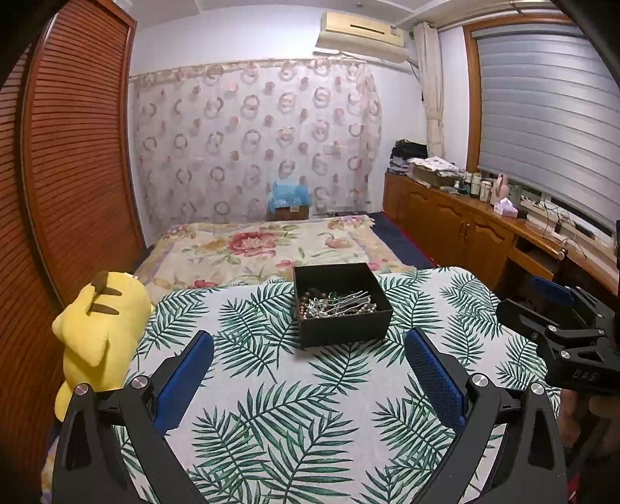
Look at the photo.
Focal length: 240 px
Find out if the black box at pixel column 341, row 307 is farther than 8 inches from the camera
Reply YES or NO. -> YES
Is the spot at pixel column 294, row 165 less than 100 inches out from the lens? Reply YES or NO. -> YES
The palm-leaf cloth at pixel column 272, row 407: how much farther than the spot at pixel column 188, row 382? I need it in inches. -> 6.0
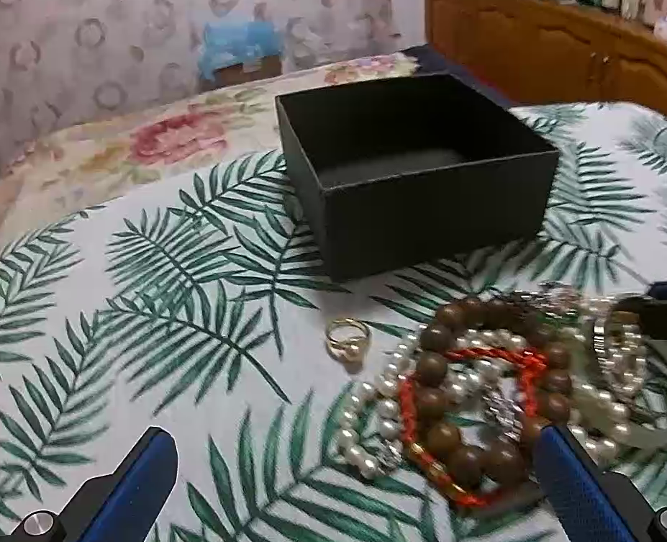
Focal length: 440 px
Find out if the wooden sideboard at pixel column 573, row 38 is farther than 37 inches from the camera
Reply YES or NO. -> YES
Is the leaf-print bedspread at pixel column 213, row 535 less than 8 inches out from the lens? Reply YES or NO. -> YES
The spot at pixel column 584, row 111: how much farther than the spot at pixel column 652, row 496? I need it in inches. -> 9.7
